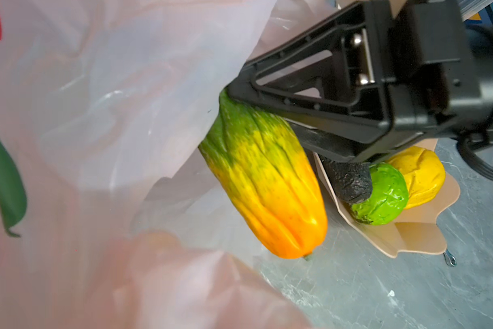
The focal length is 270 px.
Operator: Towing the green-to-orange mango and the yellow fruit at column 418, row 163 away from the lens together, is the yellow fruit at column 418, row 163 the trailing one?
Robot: No
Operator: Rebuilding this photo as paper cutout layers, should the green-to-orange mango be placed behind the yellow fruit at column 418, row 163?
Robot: No
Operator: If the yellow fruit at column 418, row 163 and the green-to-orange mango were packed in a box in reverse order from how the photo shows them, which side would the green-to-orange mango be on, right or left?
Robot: Right
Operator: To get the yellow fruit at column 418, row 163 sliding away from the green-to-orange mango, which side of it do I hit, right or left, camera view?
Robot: Left
